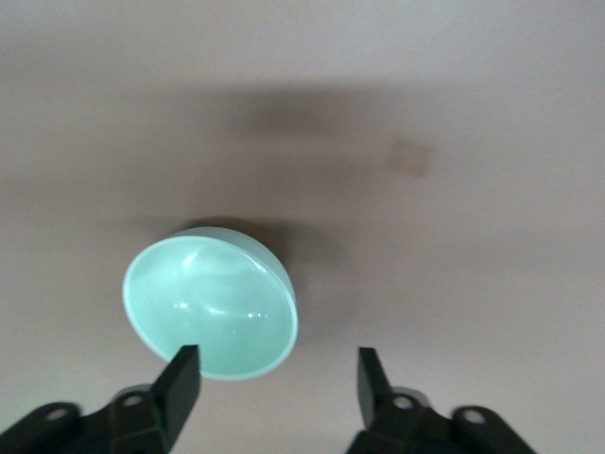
i need the depth for the surface at (589,322)
Measure in cm. No need to be exact. Reply in plain English.
=> The range from the camera to the surface at (589,322) is 28 cm.
The surface at (37,218) to the green bowl near (210,301), how far in cm? No need to be exact. Reply in plain English.
=> A straight line from the surface at (37,218) to the green bowl near (210,301) would be 17 cm long.
dist the surface at (193,123) to the surface at (164,316) in cm? No need to be exact. Reply in plain English.
=> Between the surface at (193,123) and the surface at (164,316), the distance is 15 cm.
